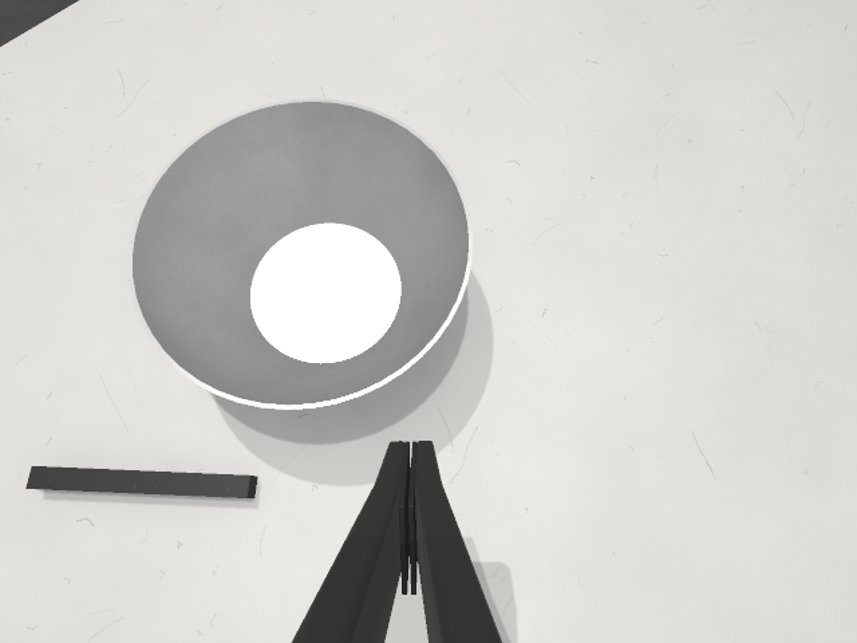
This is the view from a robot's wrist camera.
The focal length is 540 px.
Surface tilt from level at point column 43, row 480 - 0°
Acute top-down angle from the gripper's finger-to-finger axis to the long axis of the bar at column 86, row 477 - 3°
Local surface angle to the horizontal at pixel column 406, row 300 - 53°
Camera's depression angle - 72°
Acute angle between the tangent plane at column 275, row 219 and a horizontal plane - 54°
